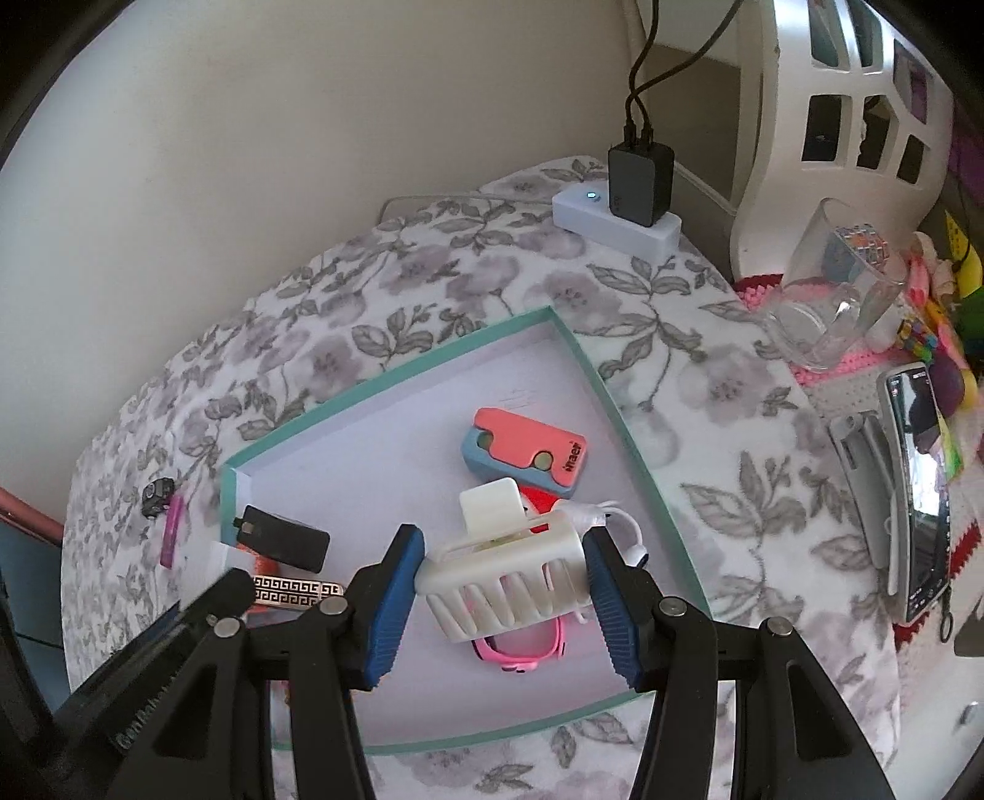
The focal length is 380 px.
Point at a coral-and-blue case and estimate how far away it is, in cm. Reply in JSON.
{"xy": [529, 453], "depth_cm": 20.9}
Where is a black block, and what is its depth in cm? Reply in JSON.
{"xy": [283, 536], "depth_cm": 19.6}
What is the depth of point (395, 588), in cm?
8.8
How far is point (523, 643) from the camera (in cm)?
18.4
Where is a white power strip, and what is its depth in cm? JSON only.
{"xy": [615, 222], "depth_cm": 27.0}
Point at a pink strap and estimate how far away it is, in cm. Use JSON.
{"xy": [523, 653], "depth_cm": 18.1}
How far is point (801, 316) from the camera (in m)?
0.224
